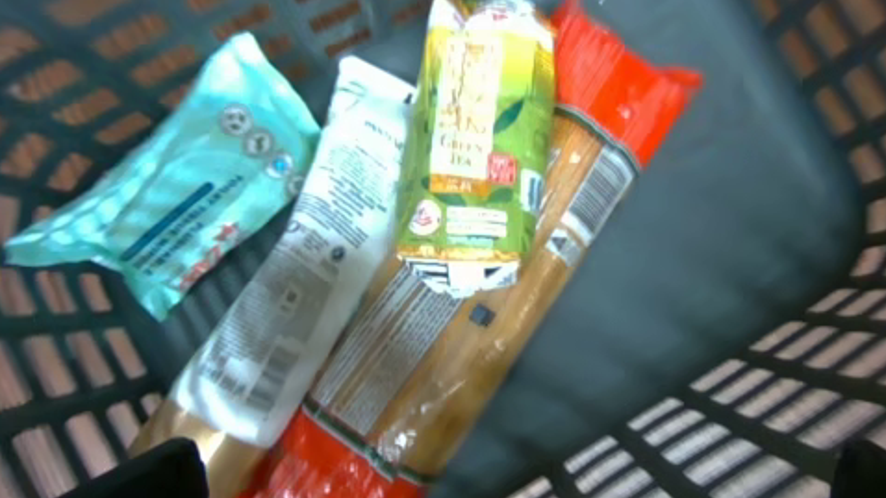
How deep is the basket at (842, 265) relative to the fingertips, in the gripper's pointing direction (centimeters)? The basket at (842, 265): 20.7 cm.
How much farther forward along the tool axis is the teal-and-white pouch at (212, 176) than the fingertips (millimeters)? 182 mm forward.
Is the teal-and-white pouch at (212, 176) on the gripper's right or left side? Going by the photo, left.
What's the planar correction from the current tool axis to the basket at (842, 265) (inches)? It's 6.8 in right and 2.6 in down.
